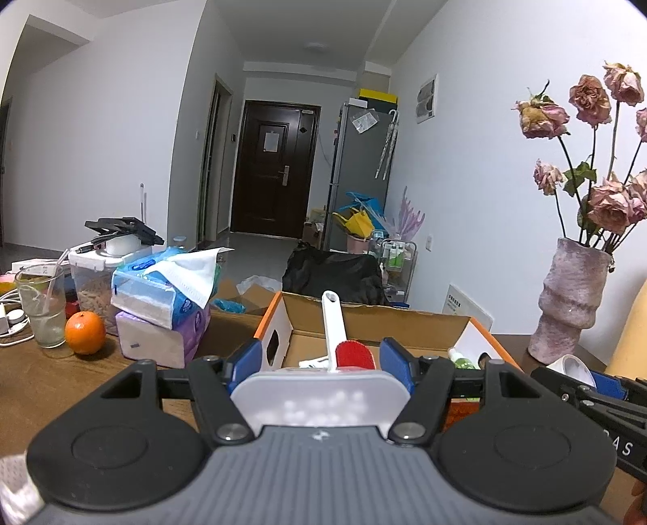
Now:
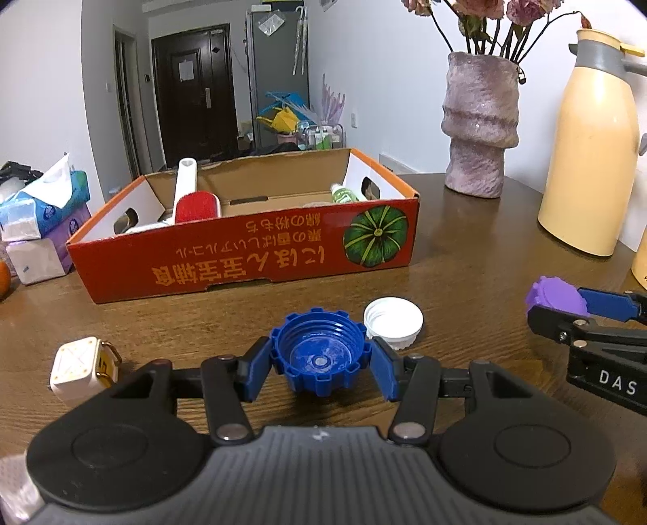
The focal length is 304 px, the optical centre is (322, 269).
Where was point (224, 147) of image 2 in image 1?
[289, 229]
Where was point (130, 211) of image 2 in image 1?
[274, 333]
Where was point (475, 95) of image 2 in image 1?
[575, 284]
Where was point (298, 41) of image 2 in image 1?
[386, 145]
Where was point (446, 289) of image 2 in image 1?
hidden
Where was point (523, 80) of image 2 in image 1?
[612, 269]
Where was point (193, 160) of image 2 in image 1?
[336, 296]
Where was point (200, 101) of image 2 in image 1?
[277, 176]
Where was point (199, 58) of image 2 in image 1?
[286, 133]
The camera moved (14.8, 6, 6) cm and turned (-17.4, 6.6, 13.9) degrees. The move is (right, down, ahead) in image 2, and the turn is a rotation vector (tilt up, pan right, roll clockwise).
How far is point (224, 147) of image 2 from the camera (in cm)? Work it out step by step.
Same point in image 1: (289, 229)
Lens distortion: too large to triangulate
Estimated depth ≈ 413.3 cm
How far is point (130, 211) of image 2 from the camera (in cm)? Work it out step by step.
Same point in image 1: (274, 333)
Lens distortion: too large to triangulate
Estimated depth ≈ 32.9 cm
